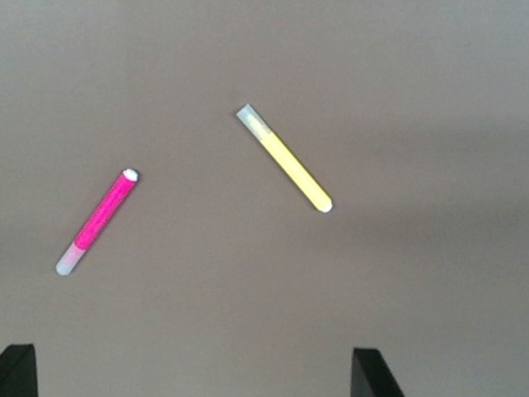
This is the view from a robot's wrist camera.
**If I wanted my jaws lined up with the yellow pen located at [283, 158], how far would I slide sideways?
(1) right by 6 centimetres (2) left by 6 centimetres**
1

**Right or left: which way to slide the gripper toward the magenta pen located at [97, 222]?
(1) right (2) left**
2

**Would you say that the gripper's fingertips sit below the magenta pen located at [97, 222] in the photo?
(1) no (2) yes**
2

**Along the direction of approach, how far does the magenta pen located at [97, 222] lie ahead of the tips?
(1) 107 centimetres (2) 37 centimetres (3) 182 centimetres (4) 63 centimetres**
2

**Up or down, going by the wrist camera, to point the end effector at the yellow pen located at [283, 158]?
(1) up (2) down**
1

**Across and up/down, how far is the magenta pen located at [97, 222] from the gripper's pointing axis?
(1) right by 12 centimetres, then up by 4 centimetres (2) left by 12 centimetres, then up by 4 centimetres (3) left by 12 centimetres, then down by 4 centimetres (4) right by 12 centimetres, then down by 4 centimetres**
3

